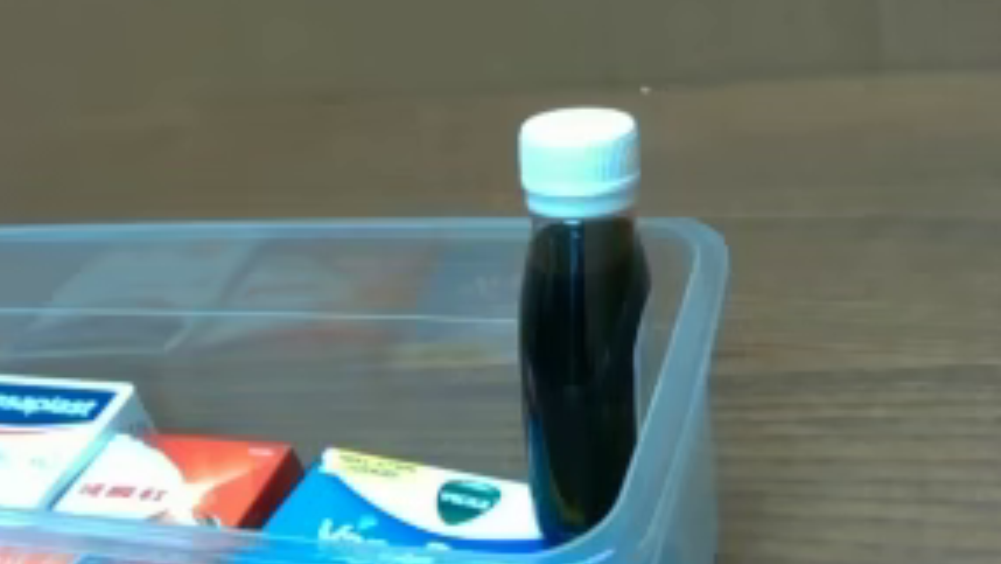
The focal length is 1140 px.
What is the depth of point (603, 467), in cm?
29.3
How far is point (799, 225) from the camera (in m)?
0.493
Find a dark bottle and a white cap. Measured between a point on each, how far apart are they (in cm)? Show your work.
Dark bottle: at (586, 282), depth ≈ 28.4 cm
White cap: at (579, 141), depth ≈ 27.7 cm
Offset in the image plane ≈ 3.4 cm
Depth offset = 28.4 - 27.7 = 0.7 cm
Total distance = sqrt(offset in the image plane^2 + depth offset^2) = sqrt(3.4^2 + 0.7^2) = 3.5 cm
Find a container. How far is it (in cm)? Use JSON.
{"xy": [306, 334], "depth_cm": 38.0}
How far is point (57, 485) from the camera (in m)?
0.368
